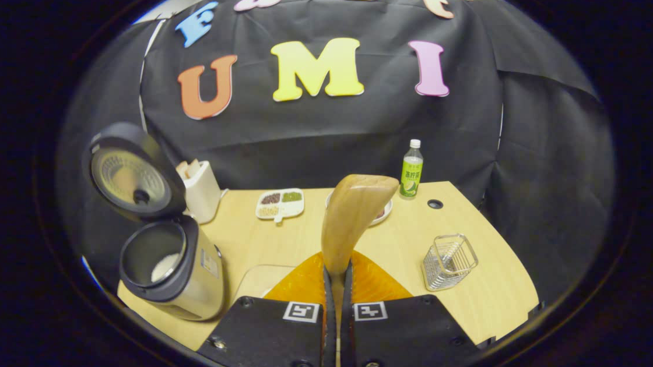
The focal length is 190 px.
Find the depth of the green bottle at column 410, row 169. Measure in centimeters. 52.0cm
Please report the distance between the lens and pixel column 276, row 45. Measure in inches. 20.4in
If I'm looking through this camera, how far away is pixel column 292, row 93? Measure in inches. 24.6in
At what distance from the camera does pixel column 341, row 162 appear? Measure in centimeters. 75.1cm
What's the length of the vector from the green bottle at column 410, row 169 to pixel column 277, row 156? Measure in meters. 0.508m
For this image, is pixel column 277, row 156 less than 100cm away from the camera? Yes
